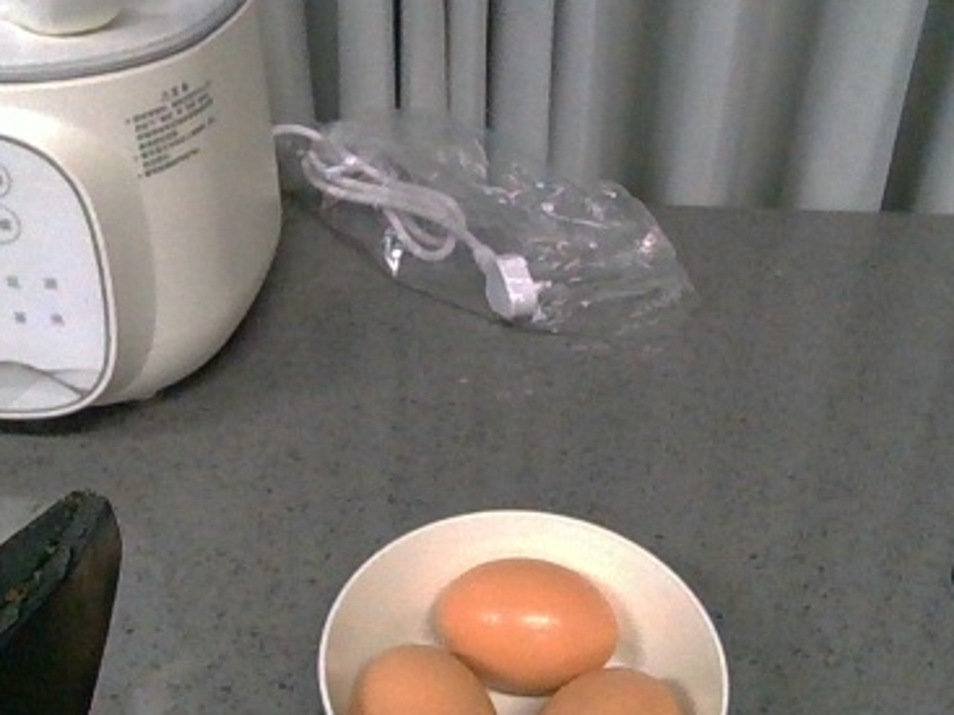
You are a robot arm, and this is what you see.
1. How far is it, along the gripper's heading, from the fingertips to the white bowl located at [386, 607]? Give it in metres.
approx. 0.162 metres
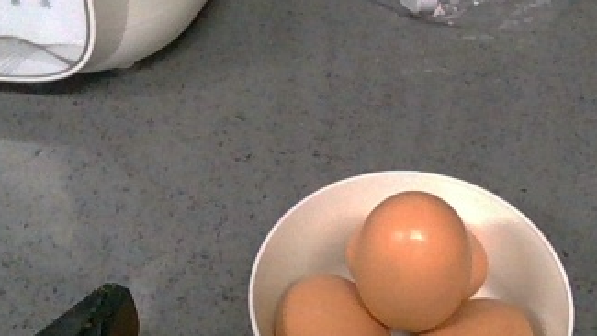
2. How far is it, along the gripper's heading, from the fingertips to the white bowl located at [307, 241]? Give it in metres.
approx. 0.163 metres
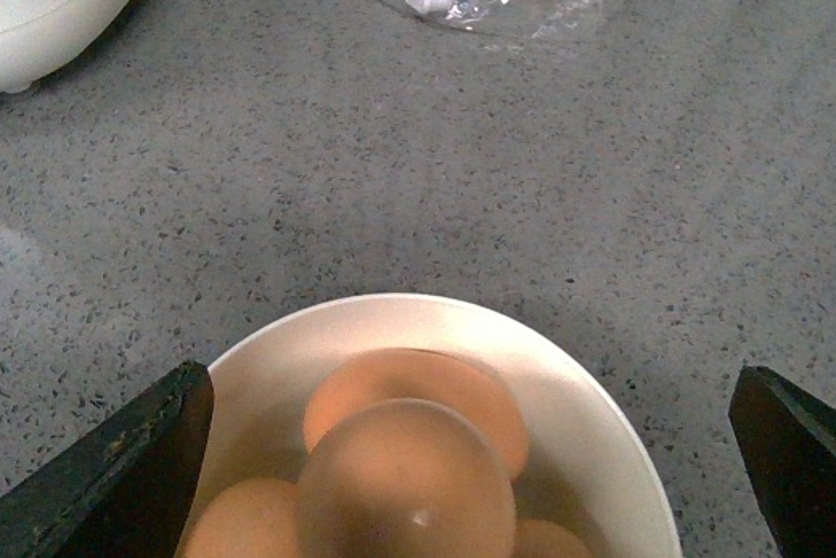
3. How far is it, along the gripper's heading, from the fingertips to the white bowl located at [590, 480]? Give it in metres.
approx. 0.027 metres
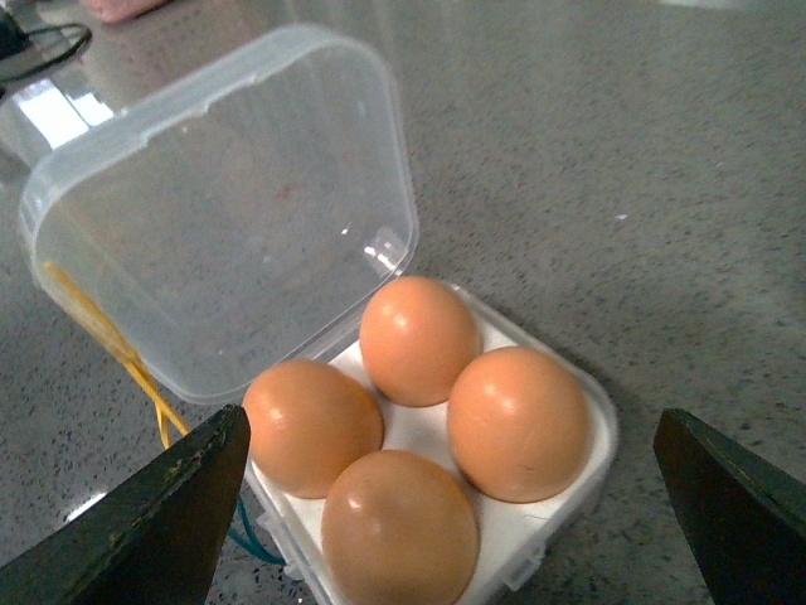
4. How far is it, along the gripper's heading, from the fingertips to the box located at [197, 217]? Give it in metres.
approx. 0.053 metres
